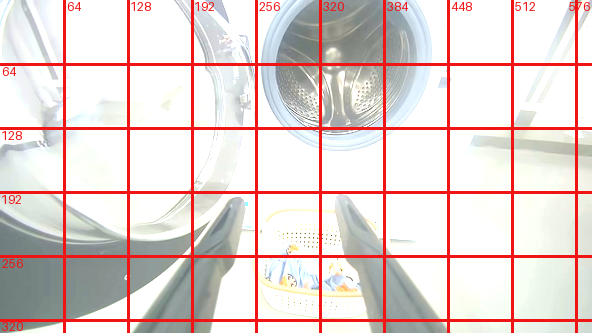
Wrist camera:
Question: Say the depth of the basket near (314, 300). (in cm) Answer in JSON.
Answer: {"result_cm": 43.9}

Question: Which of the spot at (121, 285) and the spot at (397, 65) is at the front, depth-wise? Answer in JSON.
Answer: {"result": "spot at (121, 285)"}

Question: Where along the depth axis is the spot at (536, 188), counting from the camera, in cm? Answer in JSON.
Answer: {"result_cm": 94.0}

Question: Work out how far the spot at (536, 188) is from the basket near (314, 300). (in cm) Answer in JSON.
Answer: {"result_cm": 113.4}

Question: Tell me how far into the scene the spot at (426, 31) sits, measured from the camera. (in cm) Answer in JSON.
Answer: {"result_cm": 40.6}

